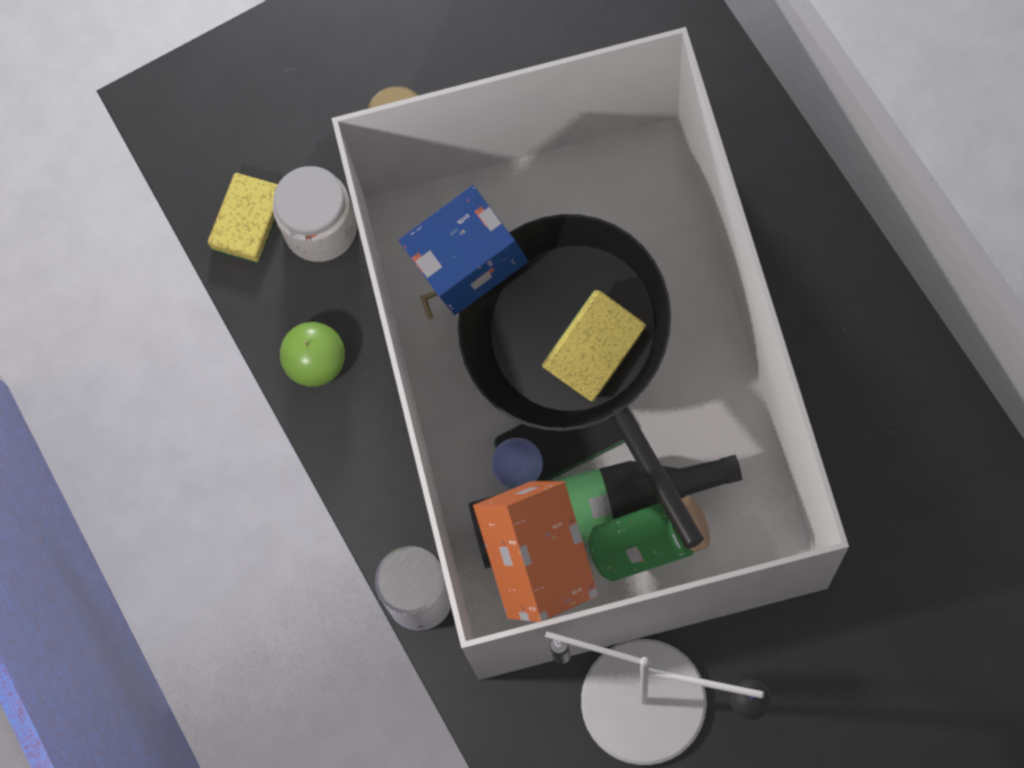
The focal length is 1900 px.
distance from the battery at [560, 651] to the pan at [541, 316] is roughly 0.4 m
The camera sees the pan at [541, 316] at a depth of 2.1 m.
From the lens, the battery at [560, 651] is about 1.8 m away.
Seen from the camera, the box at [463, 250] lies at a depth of 2.0 m.
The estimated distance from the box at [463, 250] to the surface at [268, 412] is 1.0 m.
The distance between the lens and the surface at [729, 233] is 2.1 m.
